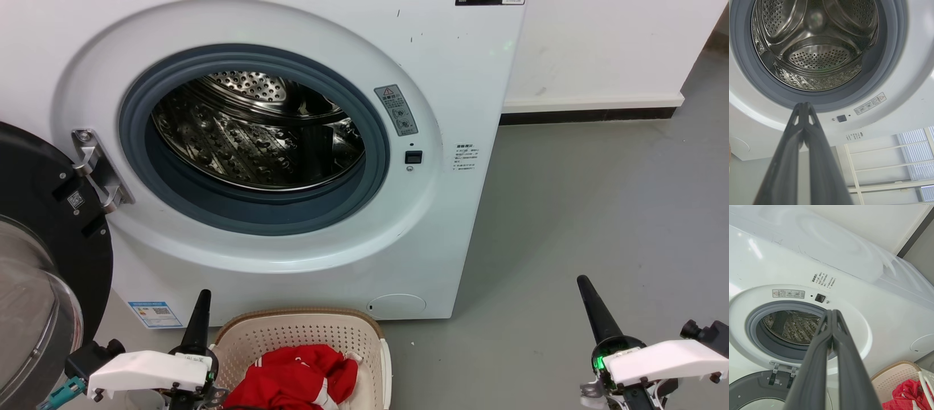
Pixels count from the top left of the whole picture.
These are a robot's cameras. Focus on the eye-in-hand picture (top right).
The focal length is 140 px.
### How far away does the point at (887, 177) sit from the point where this was shot? Report lengths in m.
I'd estimate 2.29m.

### Is the camera more than 3m away from the point at (871, 179)? True or false?
false

### Give the depth of the point at (891, 190) relative to the camera. Report lengths in m.
I'd estimate 2.23m.

### quick q: the point at (748, 131) under 0.2m from the cam? True or false?
false

### Between the point at (871, 179) and the point at (835, 8), how far is it? Report lengths in m.
Roughly 2.43m.

### Depth of the point at (914, 196) from the viewer? Report lengths in m.
The camera is 2.17m from the point at (914, 196).

### Determine the distance from the point at (748, 131) to the point at (891, 190). Report lengths in m.
Somewhere around 2.46m.

### Tell me the distance from the viewpoint to the point at (835, 8). Report lengths in m.
Roughly 0.57m from the viewpoint.

